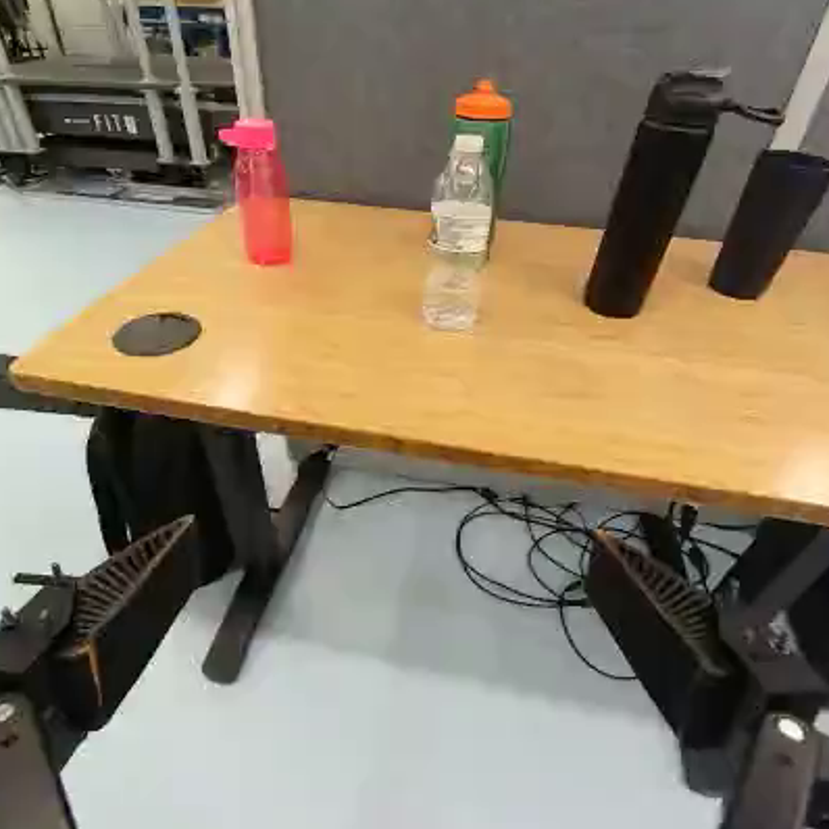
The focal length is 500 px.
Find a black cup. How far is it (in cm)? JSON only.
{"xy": [786, 186], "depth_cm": 57.6}
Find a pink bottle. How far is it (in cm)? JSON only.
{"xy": [259, 171], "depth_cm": 63.4}
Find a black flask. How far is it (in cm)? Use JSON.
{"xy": [686, 105], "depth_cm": 48.0}
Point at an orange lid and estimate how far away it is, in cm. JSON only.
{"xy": [486, 105], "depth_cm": 59.6}
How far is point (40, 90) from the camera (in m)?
2.746
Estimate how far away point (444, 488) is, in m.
1.325
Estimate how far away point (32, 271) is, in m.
2.301
